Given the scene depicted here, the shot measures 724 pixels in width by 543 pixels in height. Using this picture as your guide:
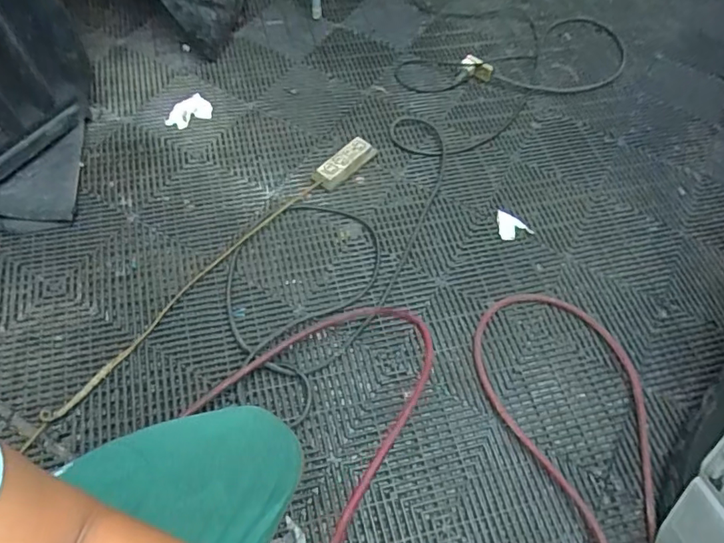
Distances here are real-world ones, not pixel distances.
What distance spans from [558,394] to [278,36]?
1.078 meters

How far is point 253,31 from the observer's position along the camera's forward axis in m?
1.335

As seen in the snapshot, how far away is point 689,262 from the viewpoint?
1.046m

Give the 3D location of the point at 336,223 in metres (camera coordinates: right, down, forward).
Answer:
(-0.053, -0.098, 1.044)

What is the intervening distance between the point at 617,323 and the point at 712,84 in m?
0.813

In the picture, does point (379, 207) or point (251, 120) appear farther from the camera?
point (251, 120)

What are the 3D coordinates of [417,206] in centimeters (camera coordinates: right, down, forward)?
(11.8, -13.6, 107.9)

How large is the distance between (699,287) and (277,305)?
0.843 meters

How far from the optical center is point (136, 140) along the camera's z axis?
1.123m

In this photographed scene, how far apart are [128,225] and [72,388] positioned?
13.54 inches

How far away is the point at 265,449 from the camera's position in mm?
511

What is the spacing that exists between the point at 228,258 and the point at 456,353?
1.528ft

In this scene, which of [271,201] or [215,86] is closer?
[271,201]

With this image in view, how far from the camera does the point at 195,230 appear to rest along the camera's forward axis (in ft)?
3.347

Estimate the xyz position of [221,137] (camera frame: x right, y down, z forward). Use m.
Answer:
(-0.311, -0.295, 1.137)

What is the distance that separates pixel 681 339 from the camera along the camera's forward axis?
0.960 metres

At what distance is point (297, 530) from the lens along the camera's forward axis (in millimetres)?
732

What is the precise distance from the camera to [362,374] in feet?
2.896

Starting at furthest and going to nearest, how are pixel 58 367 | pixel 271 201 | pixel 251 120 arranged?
pixel 251 120
pixel 271 201
pixel 58 367

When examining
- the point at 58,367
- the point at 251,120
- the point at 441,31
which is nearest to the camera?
the point at 58,367

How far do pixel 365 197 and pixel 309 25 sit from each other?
0.621m

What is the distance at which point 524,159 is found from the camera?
117.6cm

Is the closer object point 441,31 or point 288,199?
point 288,199
